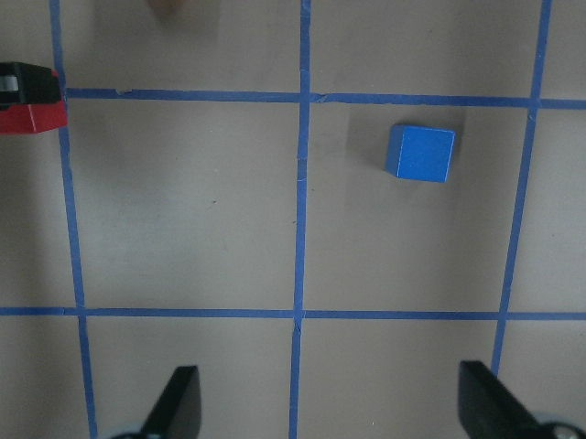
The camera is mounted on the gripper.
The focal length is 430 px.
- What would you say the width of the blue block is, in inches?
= 2.4
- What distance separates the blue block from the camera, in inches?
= 15.8
